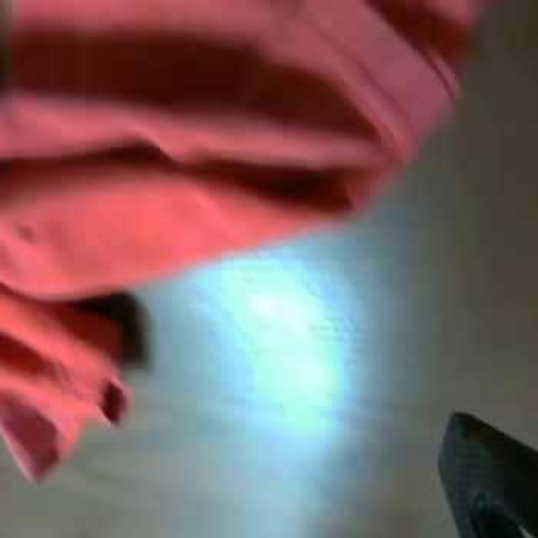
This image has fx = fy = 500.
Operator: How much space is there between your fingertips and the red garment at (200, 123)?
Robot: Distance is 11.3cm.
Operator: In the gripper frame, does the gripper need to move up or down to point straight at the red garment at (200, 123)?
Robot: It's up in the gripper's frame.
